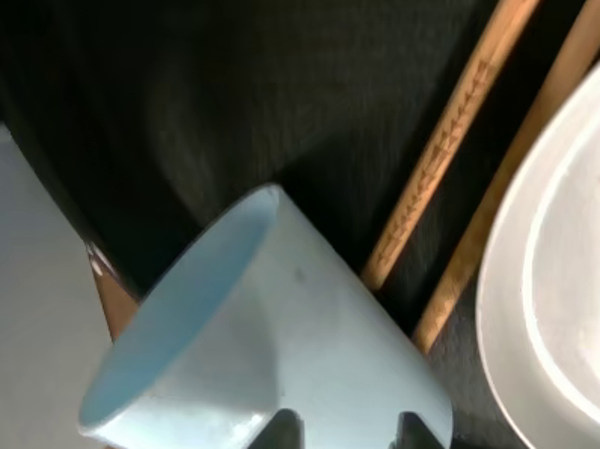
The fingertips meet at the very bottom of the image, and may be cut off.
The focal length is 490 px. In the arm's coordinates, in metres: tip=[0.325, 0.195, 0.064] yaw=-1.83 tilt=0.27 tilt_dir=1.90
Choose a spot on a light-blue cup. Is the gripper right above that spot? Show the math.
Light-blue cup: at (260, 335)
Going straight down, the gripper lands at: (367, 350)
Gap right in the image ~ -0.018 m
Gap up in the image ~ 0.015 m
Image right, in the arm's axes = (cos(yaw), sin(yaw)) = (cos(-1.83), sin(-1.83)) = (-0.256, -0.967)
Image up, in the arm's axes = (-sin(yaw), cos(yaw)) = (0.967, -0.256)
Move = gap right * image right + gap up * image up = -0.018 * (-0.256, -0.967) + 0.015 * (0.967, -0.256) = (0.019, 0.014) m
Target = tip + move = (0.325, 0.195) + (0.019, 0.014) = (0.344, 0.209) m
Distance to move = sqrt(0.019**2 + 0.014**2) = 0.024 m
Lined up (within 0.02 m)? 0.024 >= 0.02, so no
